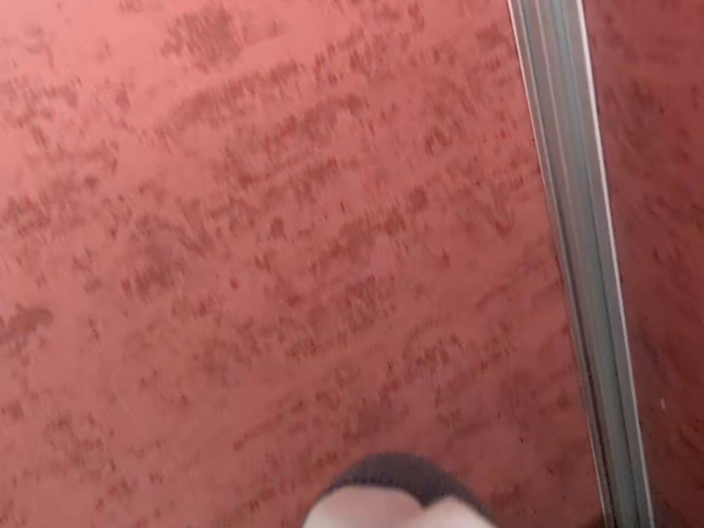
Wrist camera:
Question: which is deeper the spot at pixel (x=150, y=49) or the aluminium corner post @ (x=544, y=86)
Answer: the aluminium corner post @ (x=544, y=86)

